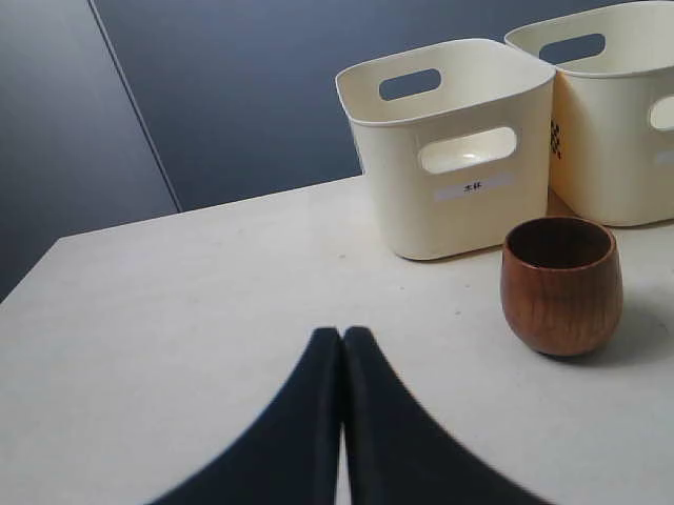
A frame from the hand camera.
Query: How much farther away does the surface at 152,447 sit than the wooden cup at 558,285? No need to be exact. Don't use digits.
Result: two inches
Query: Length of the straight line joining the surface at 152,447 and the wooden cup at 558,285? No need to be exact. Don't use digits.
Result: twelve inches
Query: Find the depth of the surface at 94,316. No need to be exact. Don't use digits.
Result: twenty-two inches
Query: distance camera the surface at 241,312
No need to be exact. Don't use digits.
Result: twenty inches
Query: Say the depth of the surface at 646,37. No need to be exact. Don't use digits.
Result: twenty-four inches
